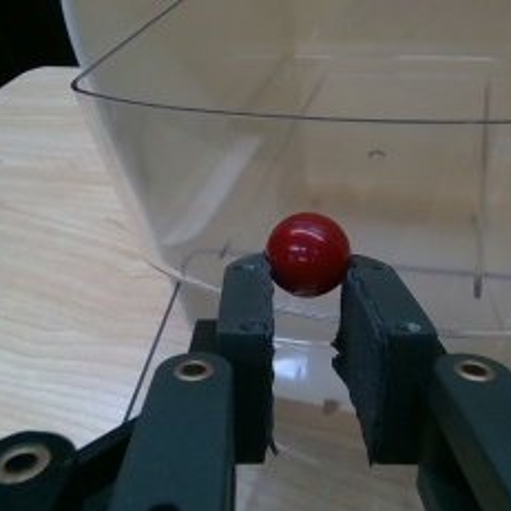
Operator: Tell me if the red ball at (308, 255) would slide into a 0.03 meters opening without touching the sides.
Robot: yes
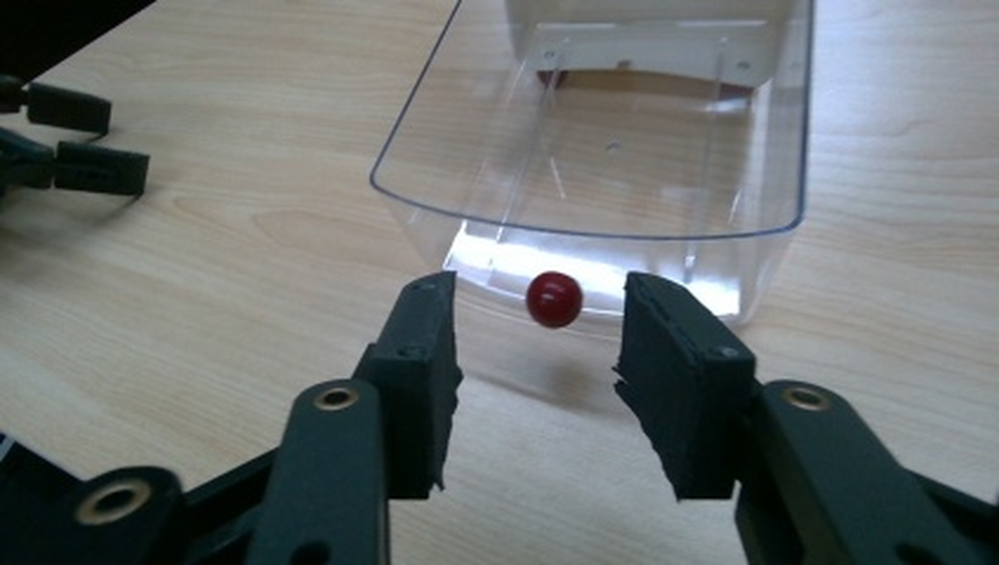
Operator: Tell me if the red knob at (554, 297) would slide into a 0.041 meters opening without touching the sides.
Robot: yes
